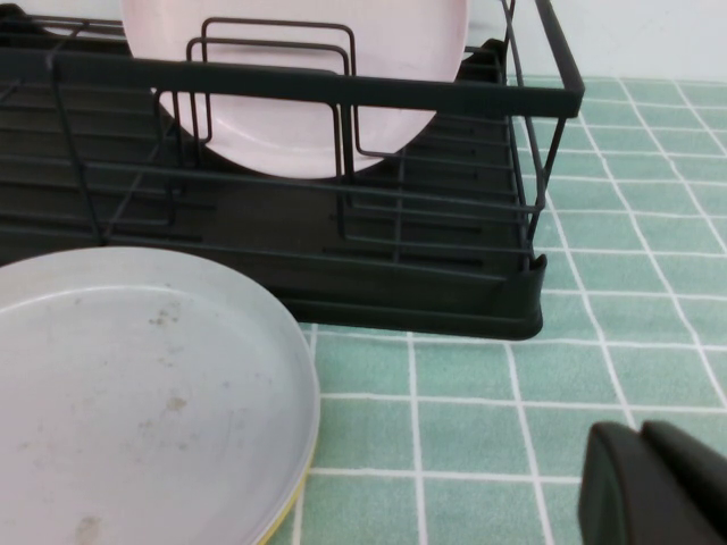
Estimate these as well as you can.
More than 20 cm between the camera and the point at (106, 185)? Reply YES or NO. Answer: YES
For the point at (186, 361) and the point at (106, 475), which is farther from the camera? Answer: The farther one is the point at (186, 361).
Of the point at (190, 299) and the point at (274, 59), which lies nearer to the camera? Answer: That's the point at (190, 299).
